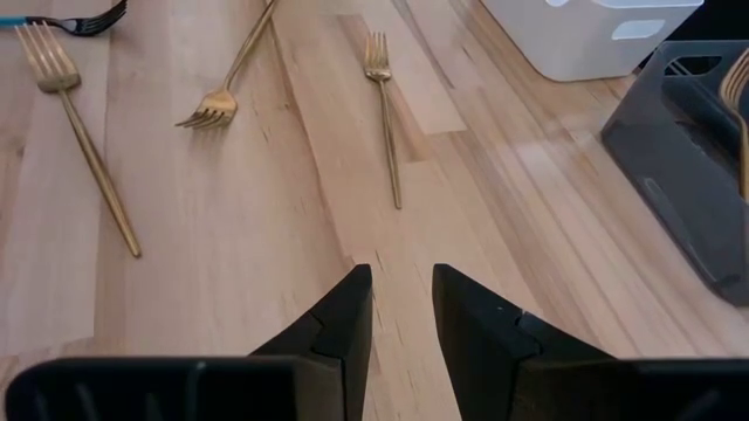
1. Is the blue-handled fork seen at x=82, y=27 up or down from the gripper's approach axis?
It's up in the gripper's frame.
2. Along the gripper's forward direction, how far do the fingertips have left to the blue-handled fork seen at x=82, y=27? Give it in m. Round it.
0.25m ahead.
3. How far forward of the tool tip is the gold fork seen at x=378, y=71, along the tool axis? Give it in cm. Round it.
27cm more.
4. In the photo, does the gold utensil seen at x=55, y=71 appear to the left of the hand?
yes
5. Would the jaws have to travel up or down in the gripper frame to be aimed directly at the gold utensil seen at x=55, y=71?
It's up in the gripper's frame.
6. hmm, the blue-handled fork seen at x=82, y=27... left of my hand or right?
Left, that's it.
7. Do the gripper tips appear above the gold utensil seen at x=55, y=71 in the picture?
No.
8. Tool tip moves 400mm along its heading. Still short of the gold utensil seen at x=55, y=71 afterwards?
no
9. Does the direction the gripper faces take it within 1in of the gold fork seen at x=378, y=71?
no
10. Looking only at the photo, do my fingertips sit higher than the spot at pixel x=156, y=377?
Yes.
